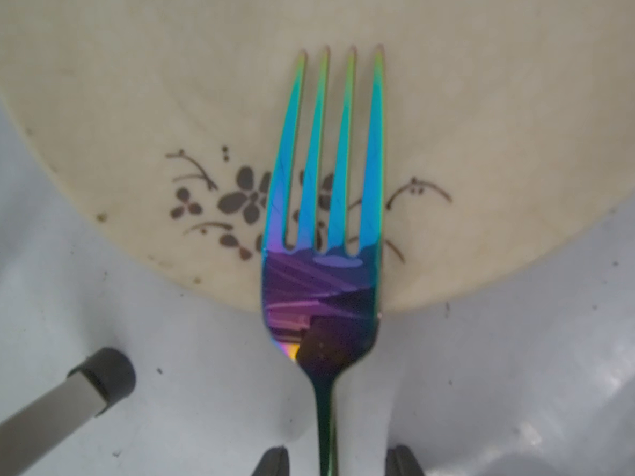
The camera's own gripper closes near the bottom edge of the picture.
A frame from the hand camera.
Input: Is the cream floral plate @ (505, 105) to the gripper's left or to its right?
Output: right
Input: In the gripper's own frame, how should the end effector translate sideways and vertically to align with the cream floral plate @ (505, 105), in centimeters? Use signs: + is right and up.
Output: 3.6, 8.1
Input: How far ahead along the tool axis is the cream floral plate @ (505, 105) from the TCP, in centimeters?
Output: 2.3
